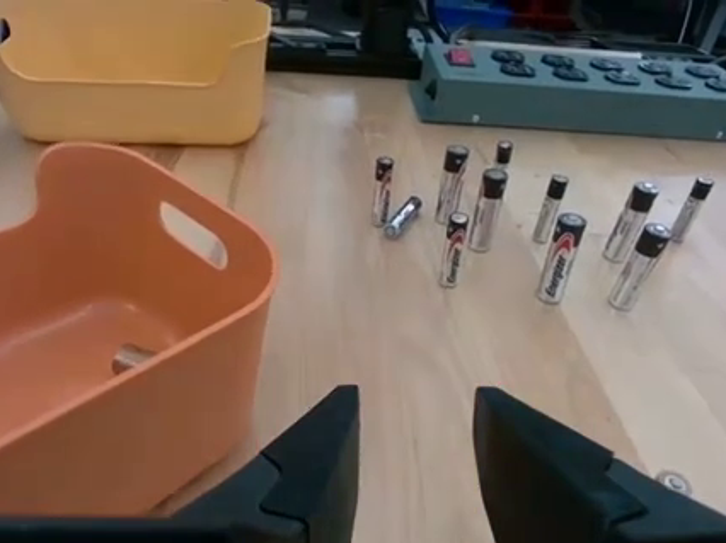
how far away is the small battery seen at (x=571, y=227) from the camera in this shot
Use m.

Approximately 0.278 m.

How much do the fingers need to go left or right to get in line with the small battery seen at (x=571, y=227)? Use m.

Right 0.091 m.

